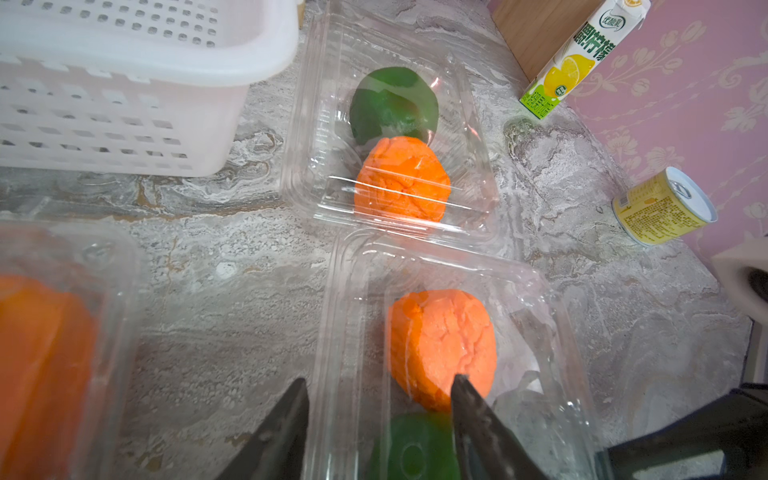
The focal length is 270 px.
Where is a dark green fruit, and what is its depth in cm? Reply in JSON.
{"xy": [393, 109], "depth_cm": 19.7}
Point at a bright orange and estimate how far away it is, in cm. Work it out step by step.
Pixel: (438, 322)
Endpoints: (387, 353), (495, 347)
Size in the image = sqrt((495 - 387)^2 + (353 - 347)^2) = 108 px
True size: about 5.8 cm
Distance = focal length * true size / size in the image = 270 * 5.8 / 108 = 14.5 cm
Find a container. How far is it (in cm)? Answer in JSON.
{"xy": [356, 44], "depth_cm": 31.3}
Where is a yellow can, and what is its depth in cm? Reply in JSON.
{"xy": [665, 207], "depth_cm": 31.5}
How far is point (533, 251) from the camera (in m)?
0.27
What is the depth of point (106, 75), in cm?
9.1
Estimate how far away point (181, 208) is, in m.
0.17
